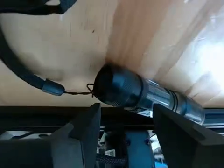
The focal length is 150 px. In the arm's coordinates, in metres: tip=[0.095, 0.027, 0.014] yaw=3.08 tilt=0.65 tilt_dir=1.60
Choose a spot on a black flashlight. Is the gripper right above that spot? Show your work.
Black flashlight: pixel (144, 97)
Spot straight below the gripper: (130, 110)
Error right in the picture ~ 0.009 m
Error up in the picture ~ 0.010 m
Picture right, in the arm's axes = (cos(yaw), sin(yaw)) = (cos(3.08), sin(3.08)) = (-0.998, 0.062)
Picture up, in the arm's axes = (-sin(yaw), cos(yaw)) = (-0.062, -0.998)
Move = error right * picture right + error up * picture up = 0.009 * (-0.998, 0.062) + 0.010 * (-0.062, -0.998) = (-0.010, -0.009) m
Goal = tip + move = (0.095, 0.027) + (-0.010, -0.009) = (0.085, 0.018) m
Distance to move = sqrt((-0.010)**2 + (-0.009)**2) = 0.013 m
Lined up (within 0.02 m)? 0.013 < 0.02, so yes
